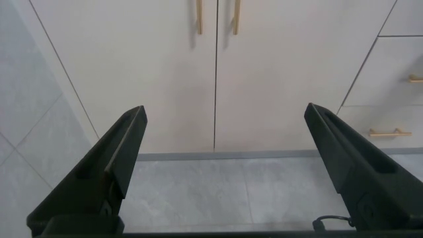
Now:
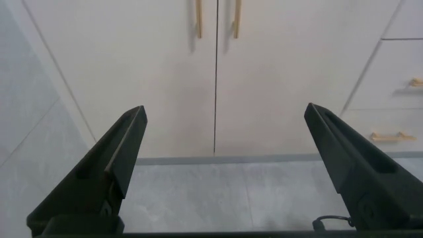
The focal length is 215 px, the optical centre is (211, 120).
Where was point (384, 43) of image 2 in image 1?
[381, 40]
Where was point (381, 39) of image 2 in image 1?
[377, 37]
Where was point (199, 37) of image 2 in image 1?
[199, 33]
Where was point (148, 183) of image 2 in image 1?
[149, 179]
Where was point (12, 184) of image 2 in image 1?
[17, 177]
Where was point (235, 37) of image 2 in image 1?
[235, 33]
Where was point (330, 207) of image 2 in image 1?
[330, 205]
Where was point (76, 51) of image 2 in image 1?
[78, 48]
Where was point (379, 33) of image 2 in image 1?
[375, 30]
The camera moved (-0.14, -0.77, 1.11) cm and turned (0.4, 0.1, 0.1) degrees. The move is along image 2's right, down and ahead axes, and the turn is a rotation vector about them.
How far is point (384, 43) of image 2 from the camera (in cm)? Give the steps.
In image 1: (381, 40)
Lens distortion: small
Without the rotation = (381, 40) rotated by (-0.4, -0.1, -0.1) degrees = (380, 42)
Shift in x = 380 - 384 = -4 px, too small to triangulate
Estimated depth: about 54.5 cm
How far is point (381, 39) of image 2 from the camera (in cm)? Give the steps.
In image 1: (377, 37)
Lens distortion: small
Without the rotation = (377, 37) rotated by (-0.4, -0.1, -0.1) degrees = (376, 39)
Shift in x = 376 - 381 = -5 px, too small to triangulate
Estimated depth: about 53.9 cm
